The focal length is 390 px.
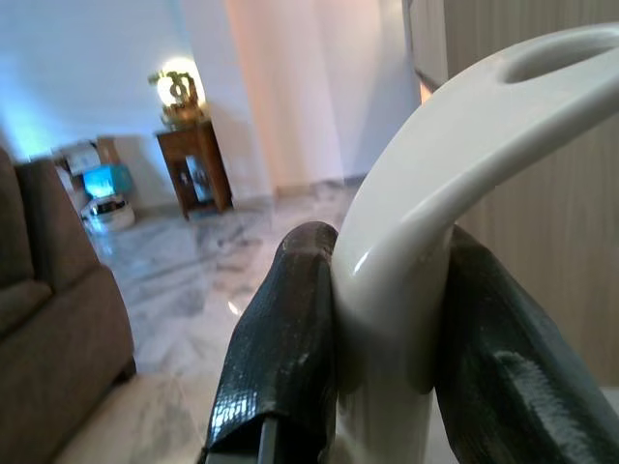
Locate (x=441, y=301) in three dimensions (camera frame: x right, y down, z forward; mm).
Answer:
(22, 13, 66)

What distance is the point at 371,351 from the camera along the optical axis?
0.068 meters

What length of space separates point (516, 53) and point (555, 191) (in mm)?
911

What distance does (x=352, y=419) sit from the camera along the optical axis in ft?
0.264

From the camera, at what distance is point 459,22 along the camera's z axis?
758mm

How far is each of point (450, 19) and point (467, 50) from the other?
68 mm

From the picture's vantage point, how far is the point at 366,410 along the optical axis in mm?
77

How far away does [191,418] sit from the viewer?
120.0cm

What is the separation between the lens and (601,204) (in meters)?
0.830

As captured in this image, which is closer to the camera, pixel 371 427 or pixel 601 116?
pixel 601 116

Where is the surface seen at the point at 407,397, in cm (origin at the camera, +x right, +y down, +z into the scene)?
(1.8, 3.3, 7.4)

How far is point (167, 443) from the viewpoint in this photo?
3.701ft

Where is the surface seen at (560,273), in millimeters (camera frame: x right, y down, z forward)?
(571, 109, 900)

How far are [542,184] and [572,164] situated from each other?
0.213 feet

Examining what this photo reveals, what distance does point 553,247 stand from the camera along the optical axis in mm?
881

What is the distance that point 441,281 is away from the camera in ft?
0.210
